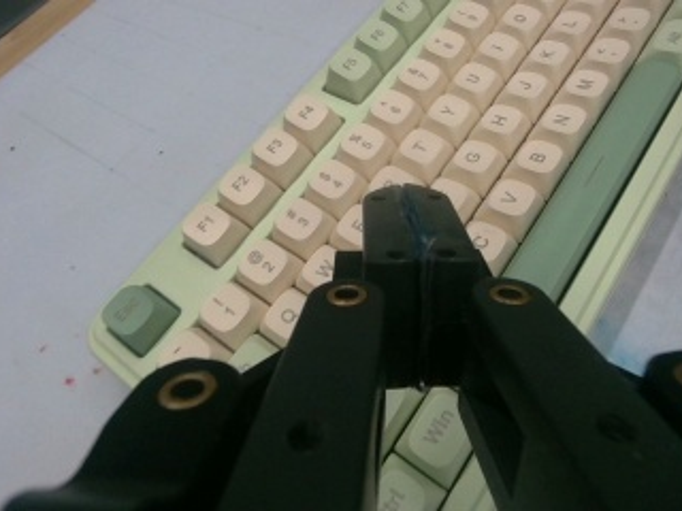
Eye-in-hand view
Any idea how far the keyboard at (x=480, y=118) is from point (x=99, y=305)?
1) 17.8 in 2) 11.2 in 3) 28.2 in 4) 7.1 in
4) 7.1 in
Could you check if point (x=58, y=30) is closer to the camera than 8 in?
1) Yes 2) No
2) No
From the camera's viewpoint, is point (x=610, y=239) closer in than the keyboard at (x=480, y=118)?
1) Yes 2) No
1) Yes
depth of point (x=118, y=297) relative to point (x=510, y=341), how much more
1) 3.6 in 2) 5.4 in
1) 3.6 in
